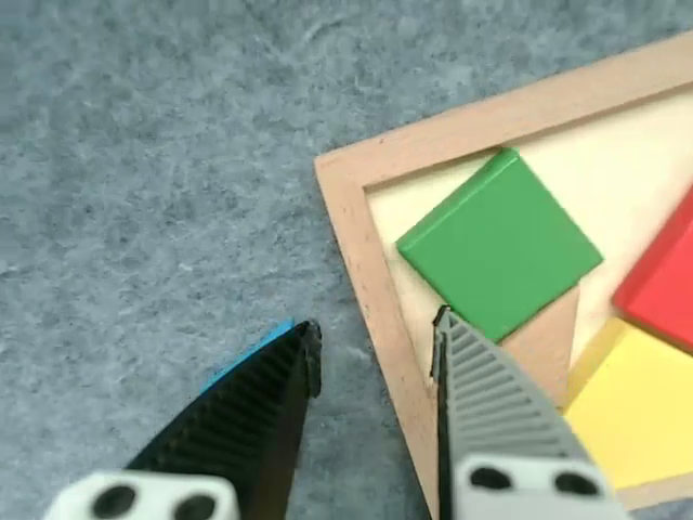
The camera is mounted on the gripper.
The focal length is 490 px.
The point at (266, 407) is 0.037 m above the table.
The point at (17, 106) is 0.000 m above the table.
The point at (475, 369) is 0.035 m above the table.
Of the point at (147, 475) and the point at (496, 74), the point at (147, 475) is higher.
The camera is 0.122 m above the table.
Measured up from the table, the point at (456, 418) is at 0.048 m.
